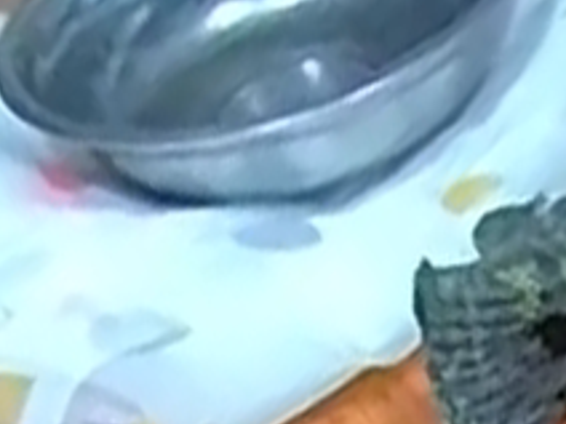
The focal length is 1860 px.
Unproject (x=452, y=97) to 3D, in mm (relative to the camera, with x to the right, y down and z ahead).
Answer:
(61, -41, 667)

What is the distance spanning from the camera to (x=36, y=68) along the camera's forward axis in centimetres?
70.1

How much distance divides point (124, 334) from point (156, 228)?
0.216 ft

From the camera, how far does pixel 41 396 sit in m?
0.569

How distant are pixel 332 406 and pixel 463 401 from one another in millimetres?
66

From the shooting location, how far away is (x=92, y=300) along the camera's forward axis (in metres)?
0.602

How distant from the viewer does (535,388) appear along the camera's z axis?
53.9 centimetres

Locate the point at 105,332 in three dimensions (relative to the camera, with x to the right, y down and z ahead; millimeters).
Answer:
(-56, 38, 588)

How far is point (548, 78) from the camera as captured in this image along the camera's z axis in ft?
2.161

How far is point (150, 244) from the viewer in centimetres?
62.8

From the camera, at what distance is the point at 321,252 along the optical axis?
632 millimetres

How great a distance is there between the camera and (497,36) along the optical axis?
681 millimetres

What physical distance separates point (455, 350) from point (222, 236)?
0.153 metres

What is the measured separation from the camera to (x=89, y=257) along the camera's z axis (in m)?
0.629

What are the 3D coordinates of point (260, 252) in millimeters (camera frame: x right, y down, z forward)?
(-8, 14, 633)
